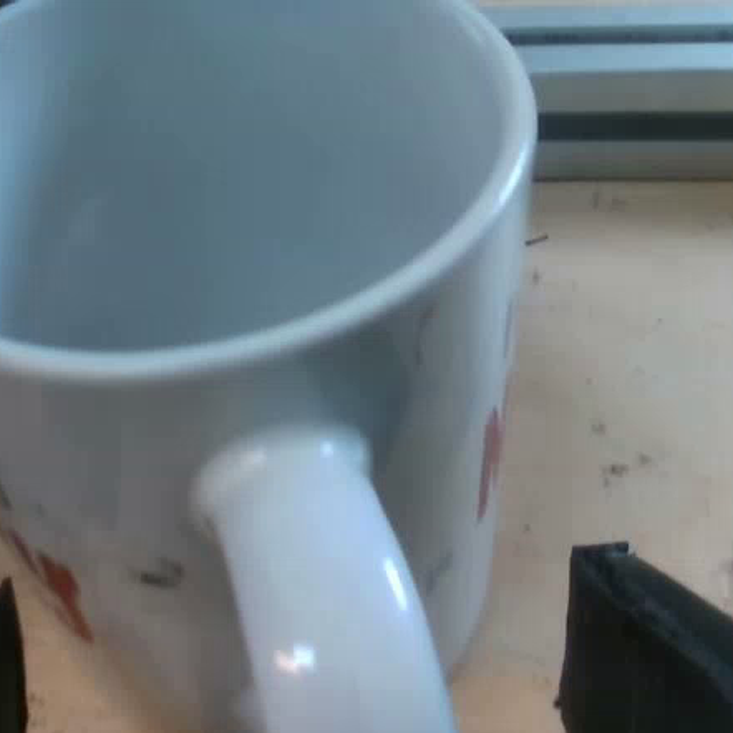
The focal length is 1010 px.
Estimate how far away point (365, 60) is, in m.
0.145
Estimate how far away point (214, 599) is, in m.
0.123
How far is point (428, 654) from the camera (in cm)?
9.3
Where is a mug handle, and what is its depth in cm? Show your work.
Position in the image: (320, 581)
Edge pixels: (245, 648), (418, 601)
Size in pixels = √((418 - 245)² + (648 - 601)²) = 179 px
Physical size ≈ 1.7 cm
Depth = focal length × physical size / size in pixels = 1010 × 1.7 / 179 = 9.6 cm
